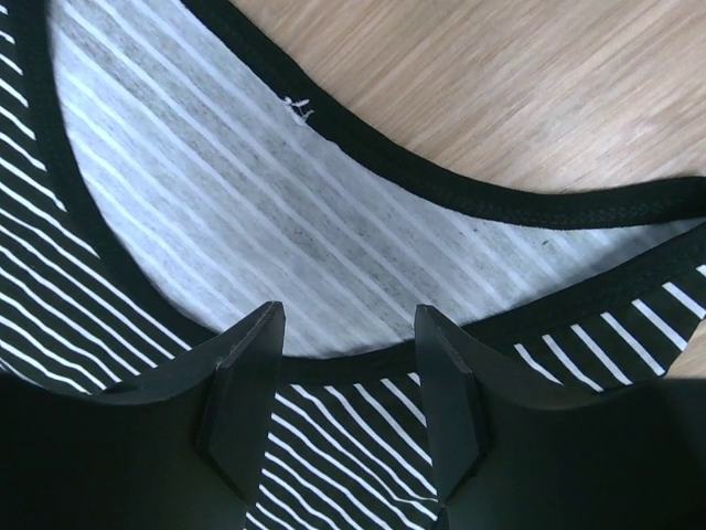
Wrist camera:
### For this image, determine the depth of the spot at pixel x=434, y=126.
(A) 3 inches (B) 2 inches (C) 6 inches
C

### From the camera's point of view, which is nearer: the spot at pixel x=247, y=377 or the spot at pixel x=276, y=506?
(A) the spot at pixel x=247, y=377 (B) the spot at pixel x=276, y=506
A

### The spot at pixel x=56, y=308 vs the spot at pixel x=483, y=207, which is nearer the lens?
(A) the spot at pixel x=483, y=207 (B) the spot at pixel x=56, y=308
A

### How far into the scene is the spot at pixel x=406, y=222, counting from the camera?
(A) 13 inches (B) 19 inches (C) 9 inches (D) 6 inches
D

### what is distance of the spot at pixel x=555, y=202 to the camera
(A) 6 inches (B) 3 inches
A

